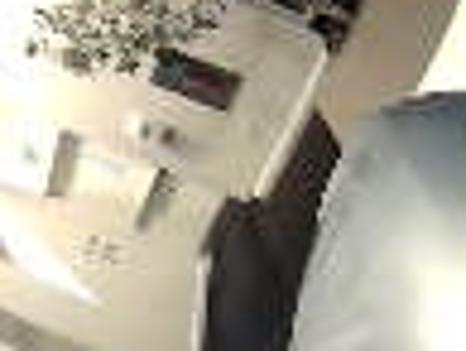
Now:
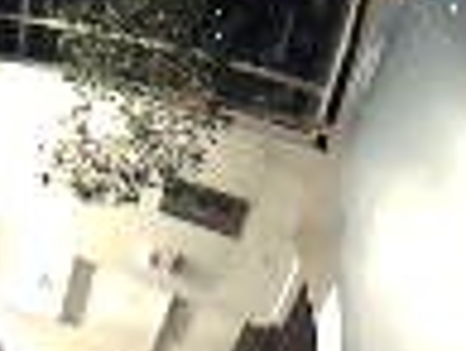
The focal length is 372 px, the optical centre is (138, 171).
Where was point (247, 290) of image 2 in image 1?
[232, 164]
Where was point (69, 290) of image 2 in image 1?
[55, 164]
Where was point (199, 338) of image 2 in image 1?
[182, 210]
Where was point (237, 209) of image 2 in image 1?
[229, 81]
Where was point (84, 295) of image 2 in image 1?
[69, 168]
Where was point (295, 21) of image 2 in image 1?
out of view
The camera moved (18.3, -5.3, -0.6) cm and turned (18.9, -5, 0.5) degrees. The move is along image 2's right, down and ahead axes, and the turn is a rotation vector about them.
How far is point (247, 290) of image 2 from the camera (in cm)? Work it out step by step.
In image 1: (232, 164)
Lens distortion: too large to triangulate
Depth by eye ≈ 286.4 cm
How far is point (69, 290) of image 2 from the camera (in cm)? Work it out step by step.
In image 1: (55, 164)
Lens distortion: too large to triangulate
Depth by eye ≈ 367.8 cm
